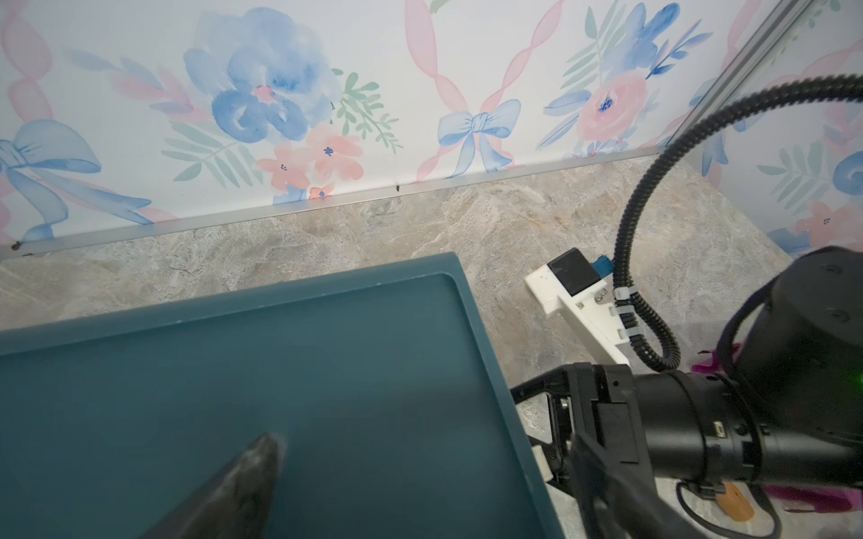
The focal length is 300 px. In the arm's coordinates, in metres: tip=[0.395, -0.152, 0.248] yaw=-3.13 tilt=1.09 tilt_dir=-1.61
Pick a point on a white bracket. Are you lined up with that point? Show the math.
White bracket: pixel (594, 319)
Spot straight below the gripper: (423, 450)
Error right in the image ≈ 0.123 m
Error up in the image ≈ 0.082 m
Image right, in the arm's axes = (cos(yaw), sin(yaw)) = (cos(-3.13), sin(-3.13)) = (-1.000, -0.012)
Image up, in the arm's axes = (-sin(yaw), cos(yaw)) = (0.012, -1.000)
Move = error right × image right + error up × image up = 0.123 × (-1.000, -0.012) + 0.082 × (0.012, -1.000) = (-0.122, -0.083) m
Goal = tip + move = (0.395, -0.152) + (-0.122, -0.083) = (0.273, -0.235) m
Distance to move = √((-0.122)² + (-0.083)²) = 0.148 m
Lined up (within 0.02 m)? 0.148 ≥ 0.02, so no
